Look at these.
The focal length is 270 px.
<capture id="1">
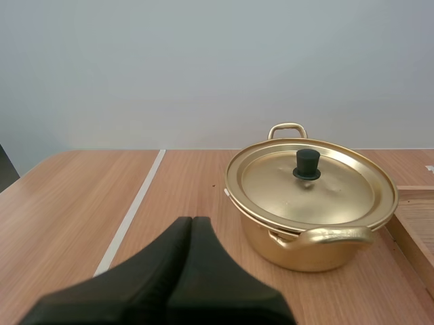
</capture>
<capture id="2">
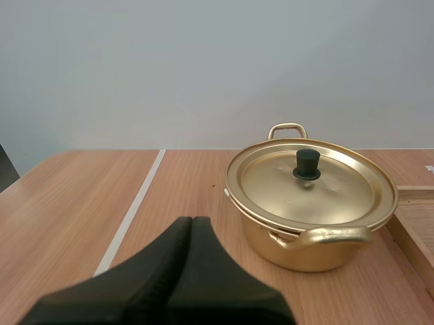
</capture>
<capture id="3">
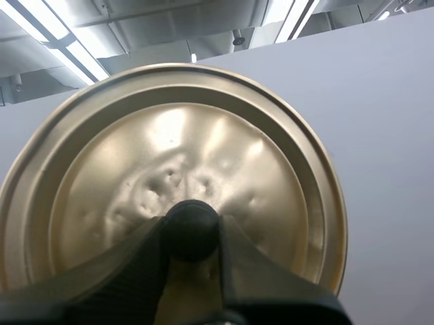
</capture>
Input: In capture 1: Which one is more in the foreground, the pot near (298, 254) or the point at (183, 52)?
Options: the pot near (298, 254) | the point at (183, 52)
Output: the pot near (298, 254)
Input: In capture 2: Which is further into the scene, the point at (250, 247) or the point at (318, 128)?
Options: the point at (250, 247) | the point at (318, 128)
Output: the point at (318, 128)
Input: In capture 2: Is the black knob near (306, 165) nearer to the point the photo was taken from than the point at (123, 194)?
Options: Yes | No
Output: Yes
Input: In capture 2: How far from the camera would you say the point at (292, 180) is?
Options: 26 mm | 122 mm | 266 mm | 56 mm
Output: 266 mm
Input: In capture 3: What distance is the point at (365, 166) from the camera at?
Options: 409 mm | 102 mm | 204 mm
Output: 409 mm
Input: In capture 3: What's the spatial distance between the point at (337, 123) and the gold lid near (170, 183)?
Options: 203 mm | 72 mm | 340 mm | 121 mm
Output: 340 mm
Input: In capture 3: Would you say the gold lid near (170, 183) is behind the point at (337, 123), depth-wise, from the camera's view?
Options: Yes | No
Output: No
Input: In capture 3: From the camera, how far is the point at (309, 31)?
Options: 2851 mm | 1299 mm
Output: 2851 mm
